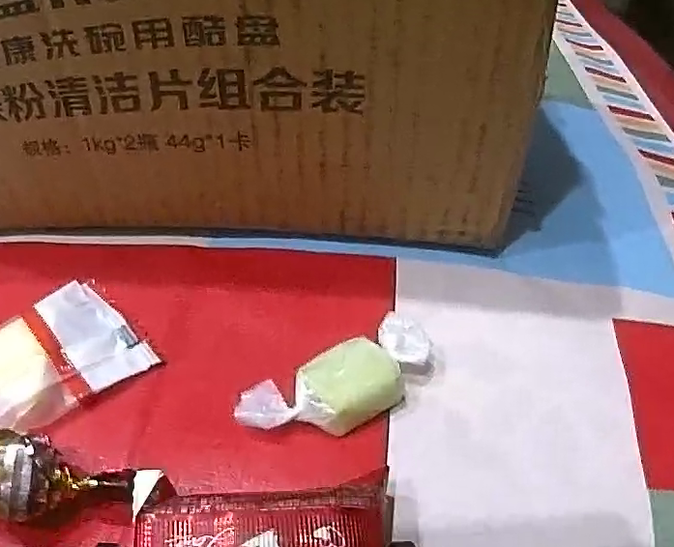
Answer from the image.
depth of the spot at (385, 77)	15cm
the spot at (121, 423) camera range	14cm
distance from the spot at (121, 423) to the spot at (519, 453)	10cm
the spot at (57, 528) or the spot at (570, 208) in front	the spot at (57, 528)
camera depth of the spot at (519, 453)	14cm
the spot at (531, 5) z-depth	13cm
